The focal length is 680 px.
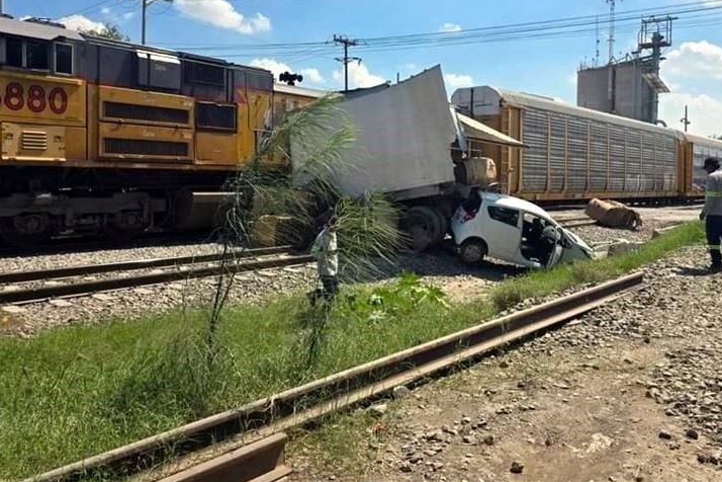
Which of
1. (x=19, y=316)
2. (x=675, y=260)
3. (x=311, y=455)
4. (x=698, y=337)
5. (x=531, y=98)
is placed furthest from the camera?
(x=531, y=98)

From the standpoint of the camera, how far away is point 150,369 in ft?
15.6

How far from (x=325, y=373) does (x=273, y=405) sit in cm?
94

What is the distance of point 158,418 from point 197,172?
11.5 meters

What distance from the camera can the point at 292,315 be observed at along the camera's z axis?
7228mm

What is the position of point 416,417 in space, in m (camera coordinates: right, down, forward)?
(0.38, 1.20, 4.62)

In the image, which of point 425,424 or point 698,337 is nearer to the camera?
point 425,424

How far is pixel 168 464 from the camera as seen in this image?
364cm

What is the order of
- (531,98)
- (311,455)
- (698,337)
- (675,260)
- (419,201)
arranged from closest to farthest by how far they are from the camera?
1. (311,455)
2. (698,337)
3. (675,260)
4. (419,201)
5. (531,98)

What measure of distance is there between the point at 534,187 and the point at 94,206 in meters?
13.0

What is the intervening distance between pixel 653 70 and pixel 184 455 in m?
70.6

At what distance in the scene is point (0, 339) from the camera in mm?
6641

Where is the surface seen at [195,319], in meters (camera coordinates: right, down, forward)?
(-1.29, 0.61, 5.35)

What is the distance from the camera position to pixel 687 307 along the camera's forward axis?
785 cm

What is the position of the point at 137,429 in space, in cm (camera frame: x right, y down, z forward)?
(-131, 111, 404)

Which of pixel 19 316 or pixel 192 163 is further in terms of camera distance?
pixel 192 163

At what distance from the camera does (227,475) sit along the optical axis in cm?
357

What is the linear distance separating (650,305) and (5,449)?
273 inches

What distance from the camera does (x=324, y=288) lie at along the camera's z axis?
720 centimetres

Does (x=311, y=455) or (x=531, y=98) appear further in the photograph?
(x=531, y=98)

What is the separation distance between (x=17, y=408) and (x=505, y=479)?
121 inches

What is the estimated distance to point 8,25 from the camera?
38.3 ft

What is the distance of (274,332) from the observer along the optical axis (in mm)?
6770
